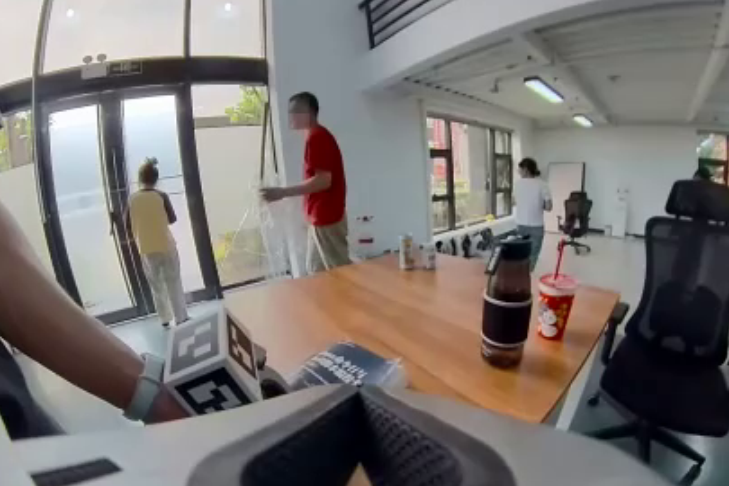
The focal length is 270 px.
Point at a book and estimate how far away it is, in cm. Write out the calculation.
Pixel: (346, 368)
Edges: (301, 366), (400, 364)
Apparent span = sqrt((400 - 301)**2 + (366 - 364)**2) = 99 px
Actual span ~ 18.4 cm
Distance = focal length * actual span / apparent span = 270 * 18.4 / 99 = 50.2 cm
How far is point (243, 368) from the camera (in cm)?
22.4
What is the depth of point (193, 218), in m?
2.750
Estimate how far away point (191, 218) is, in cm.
274.7
